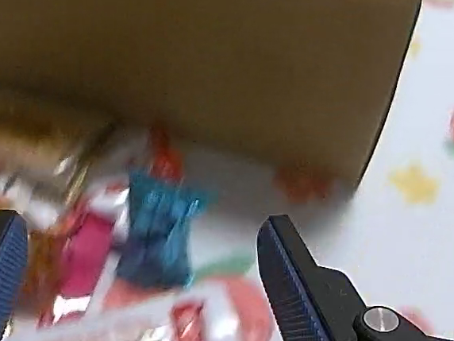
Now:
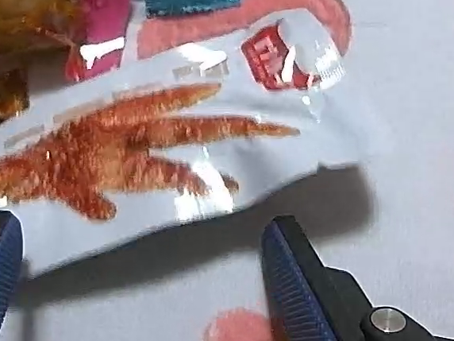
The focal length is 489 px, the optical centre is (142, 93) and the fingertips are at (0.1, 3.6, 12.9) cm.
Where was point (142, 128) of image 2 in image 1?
out of view
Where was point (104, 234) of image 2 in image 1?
out of view
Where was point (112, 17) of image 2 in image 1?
[85, 277]
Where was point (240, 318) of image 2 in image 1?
out of view
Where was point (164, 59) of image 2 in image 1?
[120, 321]
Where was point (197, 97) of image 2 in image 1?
out of view
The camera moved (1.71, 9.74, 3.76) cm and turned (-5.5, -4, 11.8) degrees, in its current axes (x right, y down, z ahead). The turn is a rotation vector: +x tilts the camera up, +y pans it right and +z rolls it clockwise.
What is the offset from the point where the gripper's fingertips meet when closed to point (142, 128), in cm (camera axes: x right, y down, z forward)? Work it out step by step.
In image 1: out of view, so can't triangulate
Depth by eye ~ 14.0 cm
Right of the camera = (x - centre x) * depth / focal length = (142 - 142) * 14.0 / 489 = 0.0 cm
Down from the camera = (y - centre y) * depth / focal length = (128 - 93) * 14.0 / 489 = 1.0 cm
From the fingertips = (right, down, depth) - fingertips = (0.0, 1.0, 14.0) - (0.1, 3.6, 12.9) = (-0.1, -2.6, 1.1) cm
Between the fingers? no
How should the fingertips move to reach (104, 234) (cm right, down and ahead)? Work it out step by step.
In image 1: out of view, so can't triangulate
Depth by eye ~ 12.8 cm
Right of the camera = (x - centre x) * depth / focal length = (104 - 142) * 12.8 / 489 = -1.0 cm
Down from the camera = (y - centre y) * depth / focal length = (234 - 93) * 12.8 / 489 = 3.7 cm
From the fingertips = (right, down, depth) - fingertips = (-1.0, 3.7, 12.8) - (0.1, 3.6, 12.9) = (-1.1, 0.1, -0.1) cm
Between the fingers? yes
